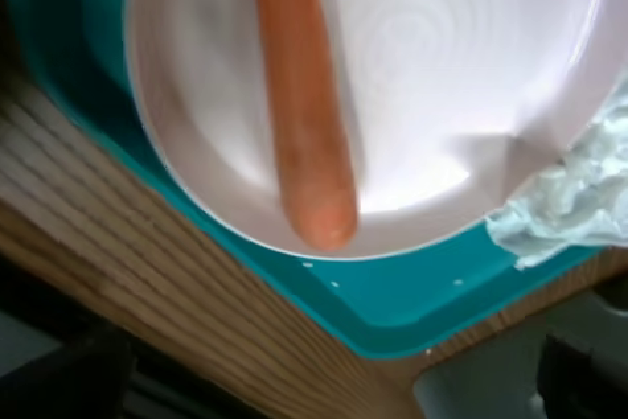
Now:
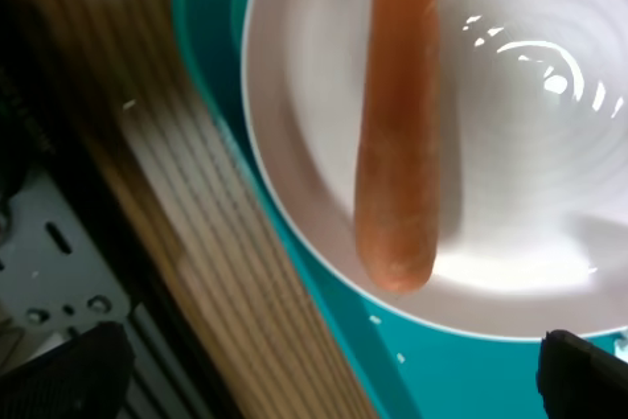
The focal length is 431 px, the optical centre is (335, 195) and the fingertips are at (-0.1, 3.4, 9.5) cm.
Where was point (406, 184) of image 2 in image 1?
[329, 167]
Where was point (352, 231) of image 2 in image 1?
[279, 209]
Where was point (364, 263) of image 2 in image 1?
[303, 237]
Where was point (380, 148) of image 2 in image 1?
[298, 144]
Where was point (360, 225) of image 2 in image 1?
[293, 209]
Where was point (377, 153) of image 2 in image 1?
[297, 149]
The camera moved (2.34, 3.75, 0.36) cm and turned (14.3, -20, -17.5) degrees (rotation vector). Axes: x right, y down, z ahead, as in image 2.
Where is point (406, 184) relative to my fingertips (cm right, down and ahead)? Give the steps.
Match in image 1: (329, 167)
Lens distortion: small
Without the rotation = (329, 167) rotated by (-14.3, 20, 17.5) degrees = (477, 300)
Disparity in y = 300 − 184 = 116 px
Pixels from centre = 300 − 195 = 105 px
Depth = (focal length × move down − pixels from centre × move ahead) / disparity = (431 × 3.75 − 105 × 0.36) / 116 = (1616.25 − 37.8) / 116 = 1578.45 / 116 = 13.6 cm
Right of the camera = (x − centre x) × depth / focal length = (406 − 335) × 13.6 / 431 = 2.2 cm
Down from the camera = (y − centre y) × depth / focal length = (184 − 195) × 13.6 / 431 = -0.3 cm
Offset = (right, down, depth) − fingertips = (2.2, -0.3, 13.6) − (-0.1, 3.4, 9.5) = (2.3, -3.7, 4.1) cm
Between the fingers? no
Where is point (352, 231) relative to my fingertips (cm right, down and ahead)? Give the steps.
Match in image 1: (279, 209)
Lens distortion: small
Without the rotation = (279, 209) rotated by (-14.3, 20, 17.5) degrees = (411, 325)
Disparity in y = 325 − 231 = 94 px
Pixels from centre = 325 − 195 = 130 px
Depth = (focal length × move down − pixels from centre × move ahead) / disparity = (431 × 3.75 − 130 × 0.36) / 94 = (1616.25 − 46.8) / 94 = 1569.45 / 94 = 16.7 cm
Right of the camera = (x − centre x) × depth / focal length = (352 − 335) × 16.7 / 431 = 0.7 cm
Down from the camera = (y − centre y) × depth / focal length = (231 − 195) × 16.7 / 431 = 1.4 cm
Offset = (right, down, depth) − fingertips = (0.7, 1.4, 16.7) − (-0.1, 3.4, 9.5) = (0.8, -2.0, 7.2) cm
Between the fingers? no
